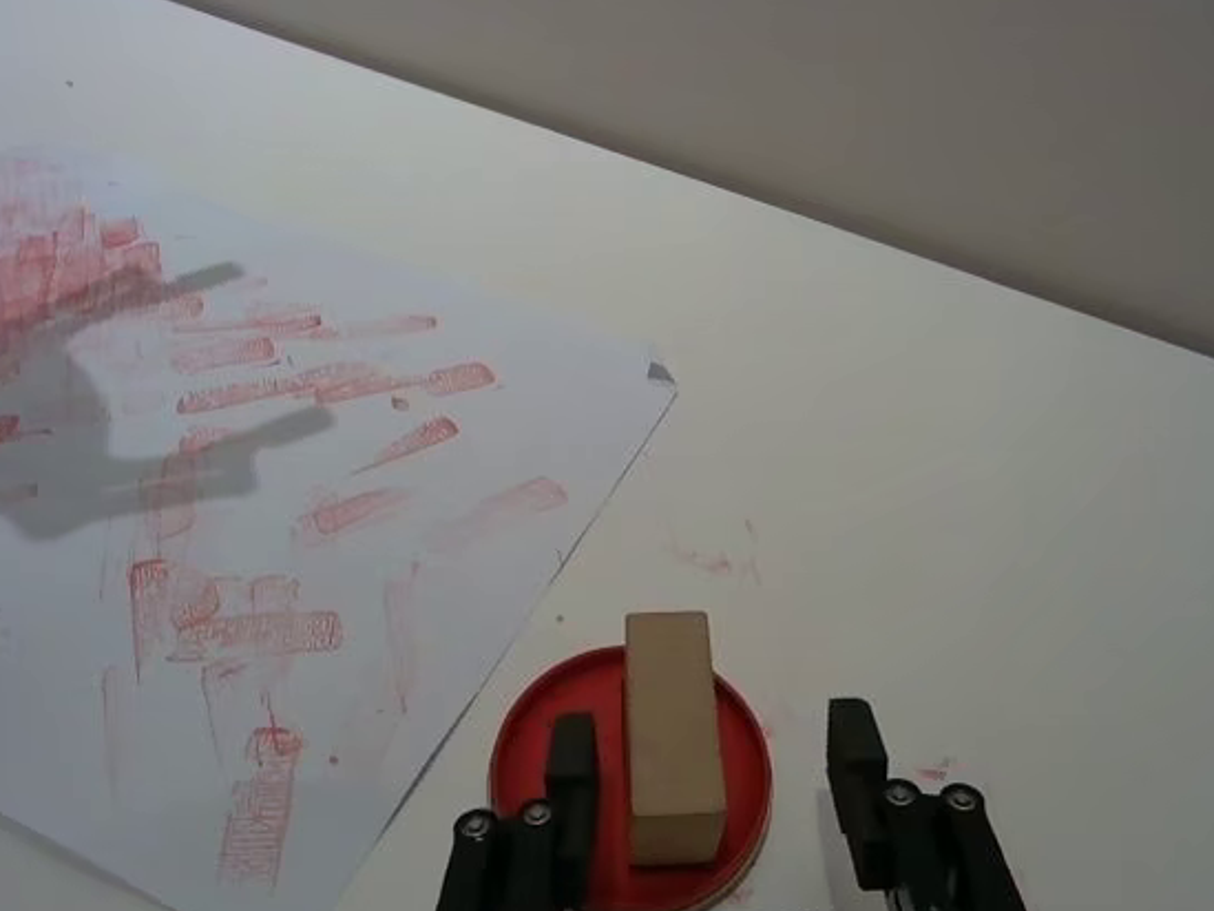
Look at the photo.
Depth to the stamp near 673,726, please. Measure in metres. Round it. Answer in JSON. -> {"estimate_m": 0.18}
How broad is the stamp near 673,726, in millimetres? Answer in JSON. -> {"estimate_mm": 18}
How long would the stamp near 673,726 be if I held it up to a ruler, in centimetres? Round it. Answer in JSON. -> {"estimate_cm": 5}
